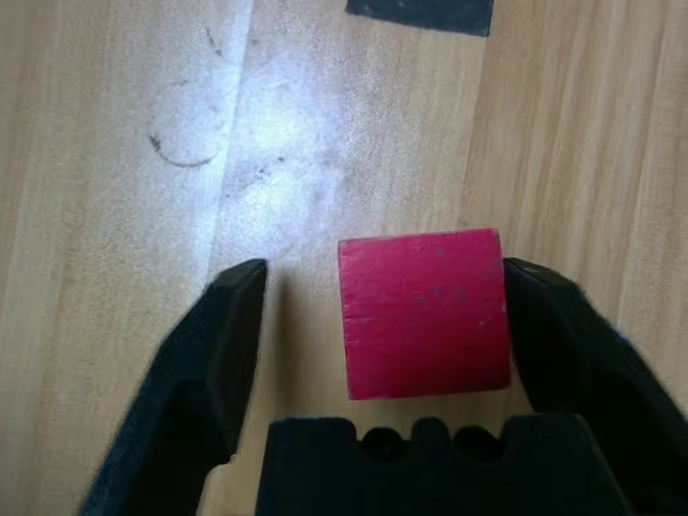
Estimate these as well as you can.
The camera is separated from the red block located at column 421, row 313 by 100 mm.
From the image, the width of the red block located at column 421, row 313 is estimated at 39 mm.
